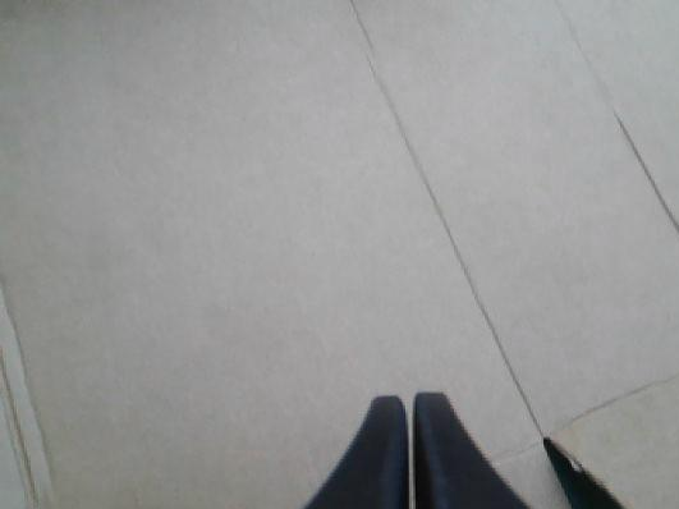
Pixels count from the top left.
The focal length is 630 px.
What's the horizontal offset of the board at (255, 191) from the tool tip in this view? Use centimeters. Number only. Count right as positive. -6
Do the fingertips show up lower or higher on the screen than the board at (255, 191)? lower
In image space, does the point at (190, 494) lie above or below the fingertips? below
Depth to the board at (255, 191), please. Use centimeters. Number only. 24
